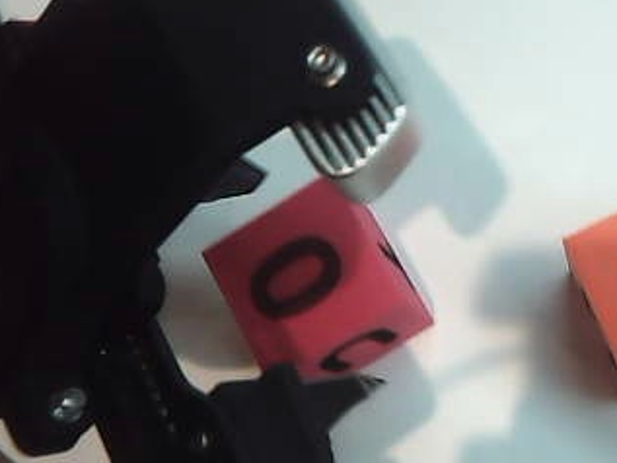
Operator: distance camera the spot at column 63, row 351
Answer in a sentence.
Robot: The camera is separated from the spot at column 63, row 351 by 18.5 centimetres.
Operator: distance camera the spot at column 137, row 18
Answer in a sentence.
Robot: The camera is separated from the spot at column 137, row 18 by 17.0 centimetres.
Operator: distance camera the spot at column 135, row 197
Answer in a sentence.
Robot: The camera is separated from the spot at column 135, row 197 by 17.1 centimetres.
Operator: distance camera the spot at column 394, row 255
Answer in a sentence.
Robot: The camera is separated from the spot at column 394, row 255 by 31.4 centimetres.
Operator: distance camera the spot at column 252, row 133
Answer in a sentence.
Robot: The camera is separated from the spot at column 252, row 133 by 16.2 centimetres.
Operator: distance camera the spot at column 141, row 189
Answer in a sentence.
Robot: The camera is separated from the spot at column 141, row 189 by 17.0 centimetres.
